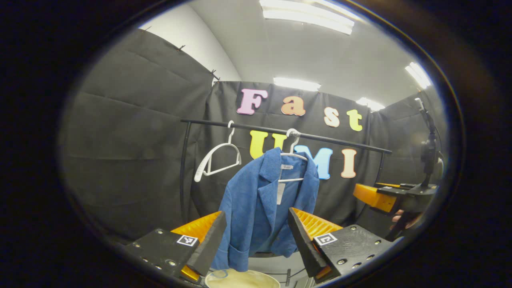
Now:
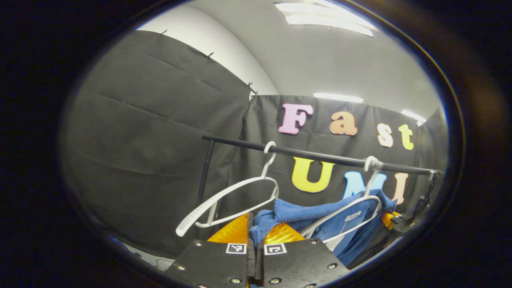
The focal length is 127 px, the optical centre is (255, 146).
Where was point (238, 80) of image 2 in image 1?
[203, 68]
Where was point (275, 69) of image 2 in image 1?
[238, 54]
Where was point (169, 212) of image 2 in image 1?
[153, 192]
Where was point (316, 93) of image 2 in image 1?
[276, 80]
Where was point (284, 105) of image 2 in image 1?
[242, 90]
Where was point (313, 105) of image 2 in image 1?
[268, 90]
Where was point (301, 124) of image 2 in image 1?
[257, 106]
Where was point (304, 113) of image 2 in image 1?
[259, 96]
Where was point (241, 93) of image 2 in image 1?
[205, 80]
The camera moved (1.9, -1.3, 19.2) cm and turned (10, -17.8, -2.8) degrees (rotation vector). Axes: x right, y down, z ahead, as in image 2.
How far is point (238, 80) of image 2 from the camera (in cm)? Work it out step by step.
In image 1: (203, 68)
Lens distortion: too large to triangulate
Depth ≈ 120.6 cm
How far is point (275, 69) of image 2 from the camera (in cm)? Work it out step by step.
In image 1: (238, 54)
Lens distortion: too large to triangulate
Depth ≈ 221.9 cm
